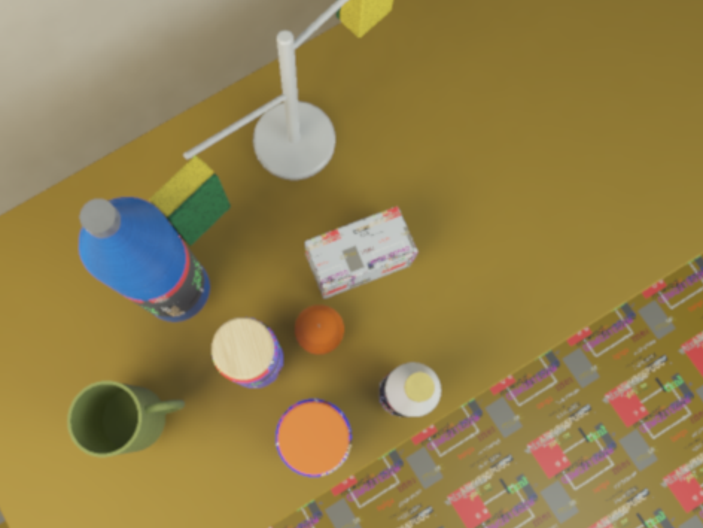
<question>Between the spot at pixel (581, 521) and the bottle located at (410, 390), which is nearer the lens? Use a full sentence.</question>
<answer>Looking at the bottle located at (410, 390) and the spot at pixel (581, 521), what sits nearer the lens is the bottle located at (410, 390).</answer>
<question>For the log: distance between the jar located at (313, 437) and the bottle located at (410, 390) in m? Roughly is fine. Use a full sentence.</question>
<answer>The 3D distance between the jar located at (313, 437) and the bottle located at (410, 390) comes to 0.11 m.</answer>
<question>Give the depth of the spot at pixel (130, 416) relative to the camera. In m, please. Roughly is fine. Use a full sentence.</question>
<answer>The scene depth at the spot at pixel (130, 416) is 0.80 m.</answer>
